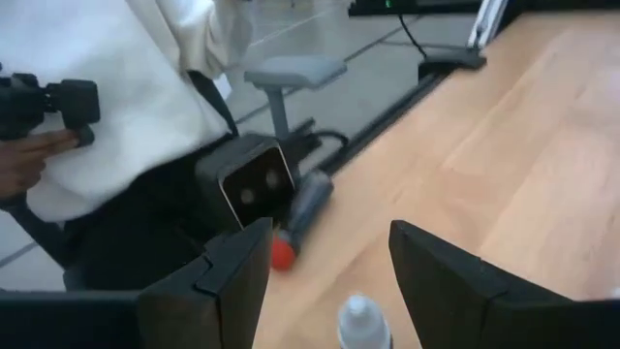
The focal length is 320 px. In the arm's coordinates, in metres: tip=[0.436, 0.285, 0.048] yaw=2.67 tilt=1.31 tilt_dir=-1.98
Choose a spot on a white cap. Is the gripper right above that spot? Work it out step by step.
White cap: pixel (362, 325)
Spot straight below the gripper: (357, 316)
Gap right in the picture ≈ 0.003 m
Gap up in the picture ≈ -0.024 m
Picture right, in the arm's axes = (cos(yaw), sin(yaw)) = (cos(2.67), sin(2.67)) = (-0.891, 0.454)
Picture up, in the arm's axes = (-sin(yaw), cos(yaw)) = (-0.454, -0.891)
Move = gap right * picture right + gap up * picture up = 0.003 * (-0.891, 0.454) + (-0.024) * (-0.454, -0.891) = (0.008, 0.023) m
New position = tip + move = (0.436, 0.285) + (0.008, 0.023) = (0.444, 0.308) m
Distance to move = sqrt(0.008^2 + 0.023^2) = 0.024 m
Lined up (within 0.02 m)? 0.024 >= 0.02, so no
